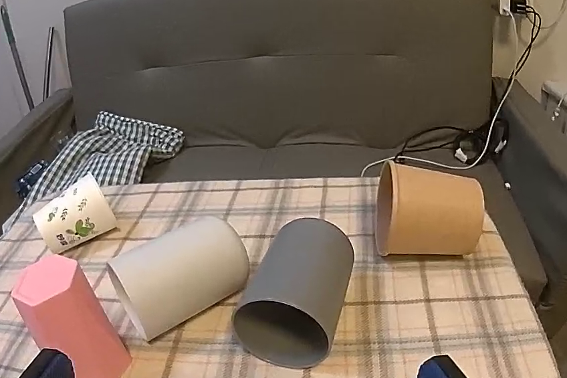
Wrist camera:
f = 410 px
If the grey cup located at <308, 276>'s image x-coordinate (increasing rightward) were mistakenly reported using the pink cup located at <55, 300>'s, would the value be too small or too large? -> too small
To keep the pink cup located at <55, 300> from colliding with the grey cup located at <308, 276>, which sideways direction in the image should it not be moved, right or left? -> right
